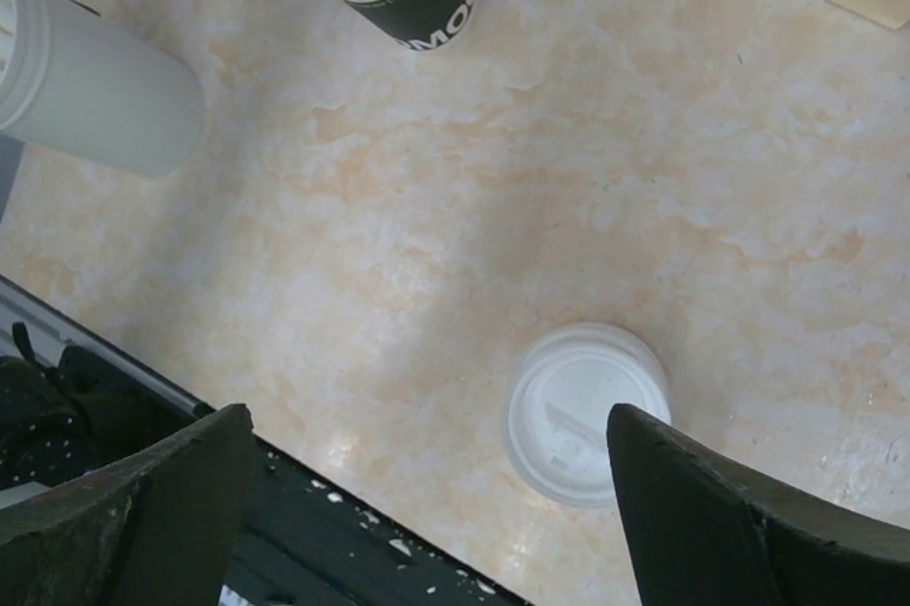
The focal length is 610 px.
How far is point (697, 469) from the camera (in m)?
0.100
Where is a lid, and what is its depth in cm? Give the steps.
Position in the image: (589, 368)
Endpoints: (532, 486), (633, 336)
Size in pixels = √((633 − 532)² + (486 − 336)²) = 181 px
Physical size ≈ 10.3 cm
Depth = focal length × physical size / size in pixels = 610 × 10.3 / 181 = 34.7 cm
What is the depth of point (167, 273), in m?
0.516
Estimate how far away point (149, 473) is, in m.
0.096
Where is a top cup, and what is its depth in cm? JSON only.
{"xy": [418, 13], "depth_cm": 37.5}
